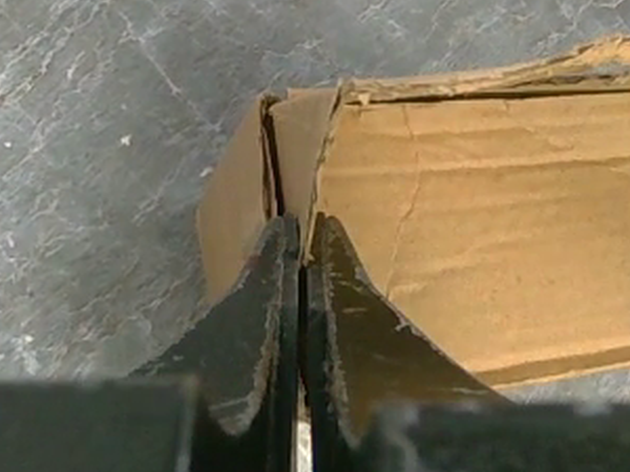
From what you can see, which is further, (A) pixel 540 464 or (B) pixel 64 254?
(B) pixel 64 254

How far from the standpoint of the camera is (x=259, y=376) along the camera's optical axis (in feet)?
0.276

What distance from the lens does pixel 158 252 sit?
0.810 feet

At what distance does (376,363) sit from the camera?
8.7 centimetres

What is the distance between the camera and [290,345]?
0.094m

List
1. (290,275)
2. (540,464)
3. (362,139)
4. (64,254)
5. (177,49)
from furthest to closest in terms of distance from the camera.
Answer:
(177,49)
(64,254)
(362,139)
(290,275)
(540,464)

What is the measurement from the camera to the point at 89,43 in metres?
0.252

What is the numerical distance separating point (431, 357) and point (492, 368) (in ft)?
0.256

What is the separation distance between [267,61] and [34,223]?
0.089 metres

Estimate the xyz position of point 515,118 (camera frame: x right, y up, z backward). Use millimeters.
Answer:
(42, 25, -172)

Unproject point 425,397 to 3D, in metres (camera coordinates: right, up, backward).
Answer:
(0.005, -0.007, -0.035)

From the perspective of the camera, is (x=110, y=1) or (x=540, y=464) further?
(x=110, y=1)

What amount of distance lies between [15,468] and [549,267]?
14.8 centimetres

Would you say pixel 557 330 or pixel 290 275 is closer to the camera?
pixel 290 275

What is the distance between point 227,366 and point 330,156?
8.1 cm

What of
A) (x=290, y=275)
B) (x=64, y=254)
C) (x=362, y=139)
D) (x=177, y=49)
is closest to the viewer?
(x=290, y=275)

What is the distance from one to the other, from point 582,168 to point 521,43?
0.137 meters

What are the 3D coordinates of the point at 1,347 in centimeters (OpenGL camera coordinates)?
(-8.6, -3.0, -23.1)

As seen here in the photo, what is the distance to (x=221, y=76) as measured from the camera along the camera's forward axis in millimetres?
263

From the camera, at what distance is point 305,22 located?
27.5 centimetres

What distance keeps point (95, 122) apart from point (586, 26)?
7.34 inches

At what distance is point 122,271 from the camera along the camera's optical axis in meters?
0.243

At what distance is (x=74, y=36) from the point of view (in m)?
0.251
